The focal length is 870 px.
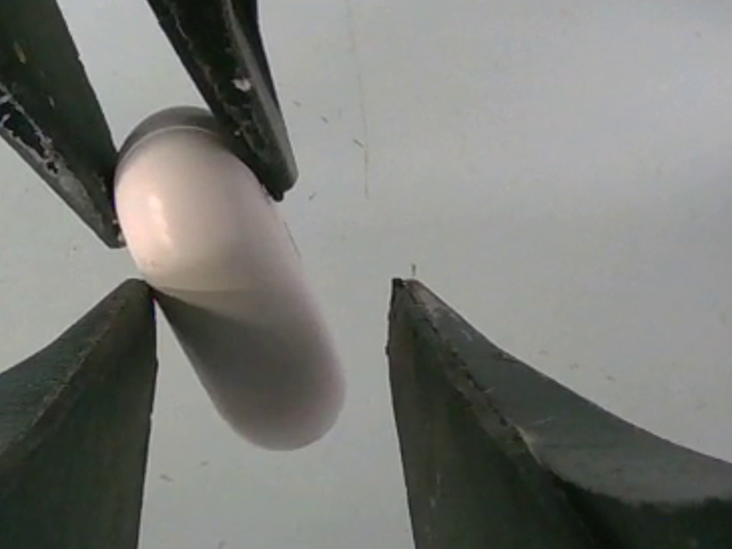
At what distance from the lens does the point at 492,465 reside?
0.262ft

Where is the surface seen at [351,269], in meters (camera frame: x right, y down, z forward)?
(-0.008, -0.003, 0.402)

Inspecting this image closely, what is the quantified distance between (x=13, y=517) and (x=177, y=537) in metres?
0.326

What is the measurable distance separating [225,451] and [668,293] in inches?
8.51

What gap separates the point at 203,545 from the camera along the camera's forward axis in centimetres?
37.4

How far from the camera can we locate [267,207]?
0.466ft

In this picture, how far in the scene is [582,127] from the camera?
1.404 feet

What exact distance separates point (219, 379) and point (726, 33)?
391 millimetres

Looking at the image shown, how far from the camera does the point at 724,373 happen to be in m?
0.415

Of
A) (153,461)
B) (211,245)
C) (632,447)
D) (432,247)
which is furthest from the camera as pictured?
(432,247)

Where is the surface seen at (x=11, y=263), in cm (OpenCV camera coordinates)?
(-16.4, -0.5, 38.3)

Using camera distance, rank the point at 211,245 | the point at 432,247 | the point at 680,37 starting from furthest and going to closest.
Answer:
the point at 680,37
the point at 432,247
the point at 211,245

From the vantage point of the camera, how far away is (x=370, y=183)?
410mm

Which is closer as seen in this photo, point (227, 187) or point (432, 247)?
point (227, 187)

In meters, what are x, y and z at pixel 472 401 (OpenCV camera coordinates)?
(0.011, 0.013, 0.095)

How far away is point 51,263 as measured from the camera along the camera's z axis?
15.17 inches

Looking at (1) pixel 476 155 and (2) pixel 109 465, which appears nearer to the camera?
(2) pixel 109 465

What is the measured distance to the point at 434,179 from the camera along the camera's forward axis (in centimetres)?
41.4

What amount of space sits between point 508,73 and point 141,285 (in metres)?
0.326

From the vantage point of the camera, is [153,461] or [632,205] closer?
[153,461]

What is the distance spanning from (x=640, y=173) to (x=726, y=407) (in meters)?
0.114

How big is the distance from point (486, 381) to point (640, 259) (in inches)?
13.33

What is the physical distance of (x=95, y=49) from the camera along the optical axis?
1.326 feet
